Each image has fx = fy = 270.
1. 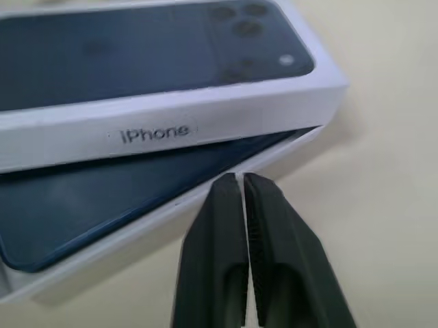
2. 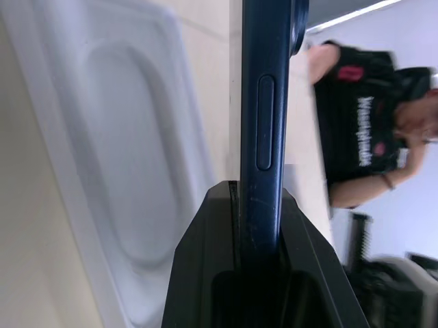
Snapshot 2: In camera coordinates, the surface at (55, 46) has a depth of 0.122 m.
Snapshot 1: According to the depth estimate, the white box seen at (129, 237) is 0.113 m from the camera.
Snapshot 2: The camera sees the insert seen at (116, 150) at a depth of 0.144 m.
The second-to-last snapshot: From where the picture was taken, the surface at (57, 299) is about 0.119 m away.
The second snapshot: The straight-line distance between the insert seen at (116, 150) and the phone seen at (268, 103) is 0.108 m.
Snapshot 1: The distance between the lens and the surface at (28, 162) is 0.106 m.
